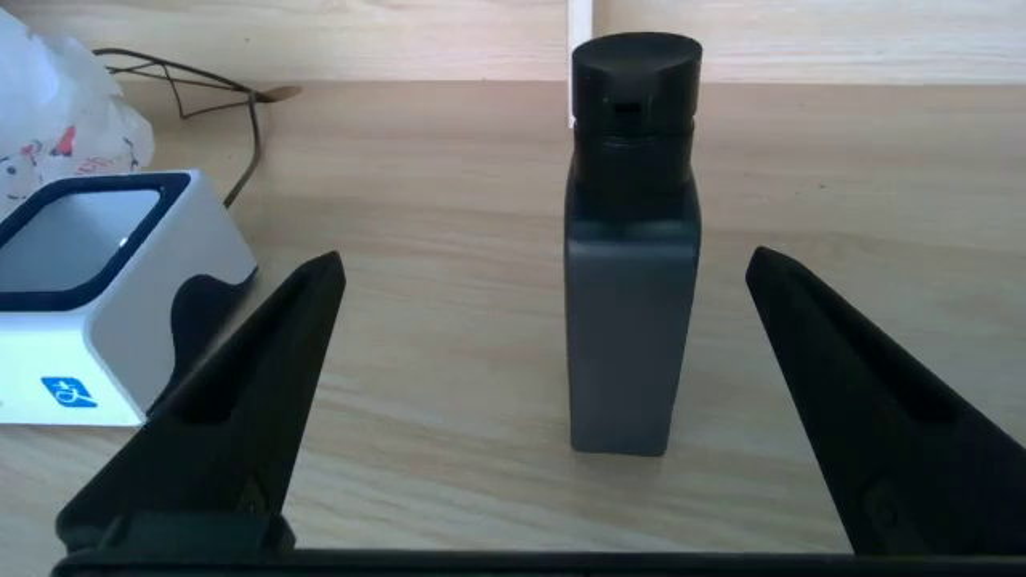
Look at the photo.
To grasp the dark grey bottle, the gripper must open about 0.033 meters.
